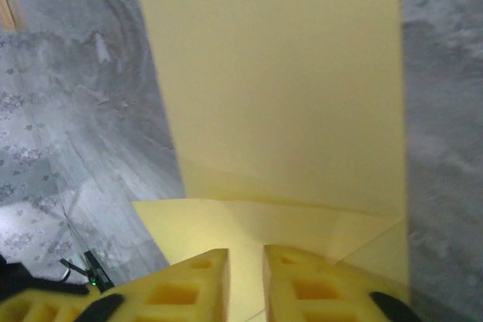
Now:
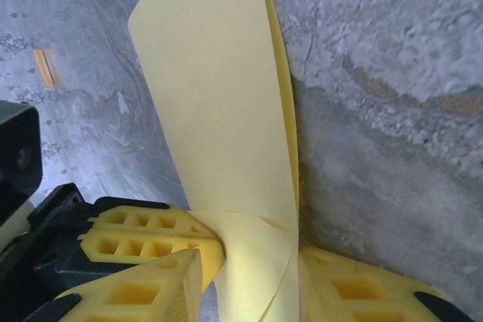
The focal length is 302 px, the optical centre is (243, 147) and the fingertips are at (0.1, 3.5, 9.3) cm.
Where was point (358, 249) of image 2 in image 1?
[436, 252]
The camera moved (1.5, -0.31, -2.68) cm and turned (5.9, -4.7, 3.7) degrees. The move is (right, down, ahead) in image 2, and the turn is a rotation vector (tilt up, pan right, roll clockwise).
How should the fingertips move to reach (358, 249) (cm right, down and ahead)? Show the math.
Match in image 1: (436, 252)
Lens distortion: small
With the camera's turn undone = (436, 252) rotated by (-5.9, 4.7, -3.7) degrees = (491, 281)
Shift in x = 491 - 358 = 133 px
Pixels from centre = 491 - 243 = 248 px
Depth = (focal length * move right - pixels from centre * move ahead) / shift = (302 * 1.5 - 248 * (-2.68)) / 133 = (453 - (-664.64)) / 133 = 1117.64 / 133 = 8.4 cm
Right of the camera = (x - centre x) * depth / focal length = (358 - 243) * 8.4 / 302 = 3.2 cm
Down from the camera = (y - centre y) * depth / focal length = (249 - 147) * 8.4 / 302 = 2.8 cm
Offset = (right, down, depth) - fingertips = (3.2, 2.8, 8.4) - (0.1, 3.5, 9.3) = (3.1, -0.7, -0.9) cm
Between the fingers? maybe
